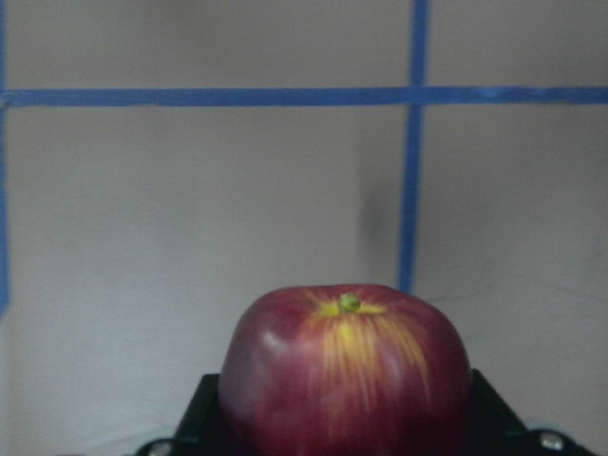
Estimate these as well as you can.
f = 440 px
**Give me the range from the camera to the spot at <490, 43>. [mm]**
approximately 253 mm

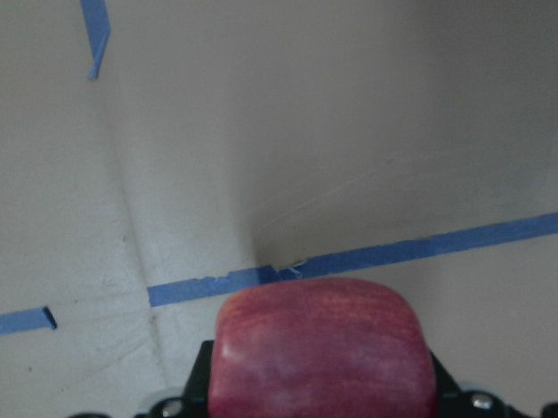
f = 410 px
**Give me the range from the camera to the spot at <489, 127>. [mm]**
approximately 185 mm

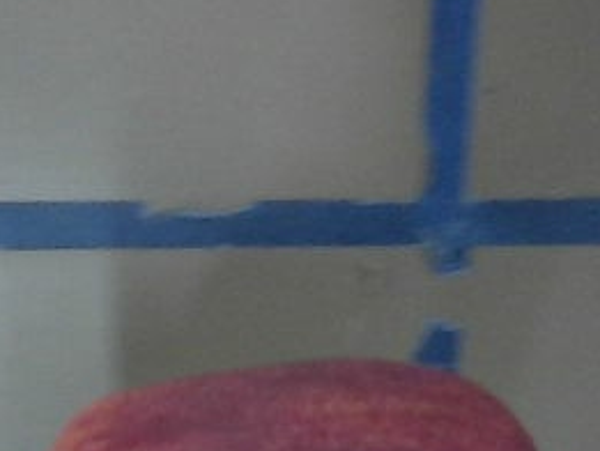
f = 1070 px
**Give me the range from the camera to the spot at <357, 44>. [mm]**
approximately 224 mm

